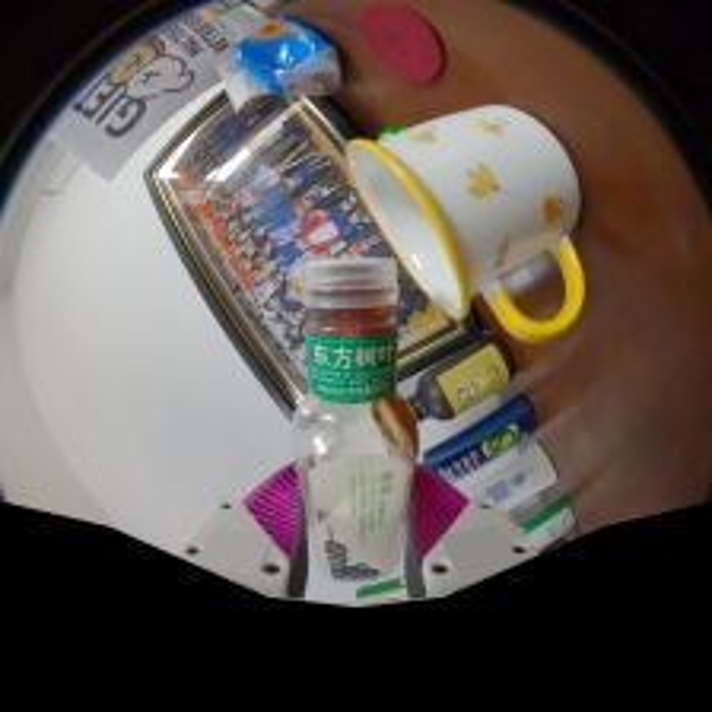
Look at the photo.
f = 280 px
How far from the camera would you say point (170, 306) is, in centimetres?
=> 46.5 cm or so.
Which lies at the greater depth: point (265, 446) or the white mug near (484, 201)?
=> My answer is point (265, 446).
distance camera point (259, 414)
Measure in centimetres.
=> Point (259, 414) sits about 52.5 cm away.
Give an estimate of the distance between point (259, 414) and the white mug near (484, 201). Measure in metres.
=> Close to 0.538 m.
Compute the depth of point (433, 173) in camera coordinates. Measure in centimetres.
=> Close to 7.4 cm.
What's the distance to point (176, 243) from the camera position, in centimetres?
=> It's roughly 36.6 cm from the lens.
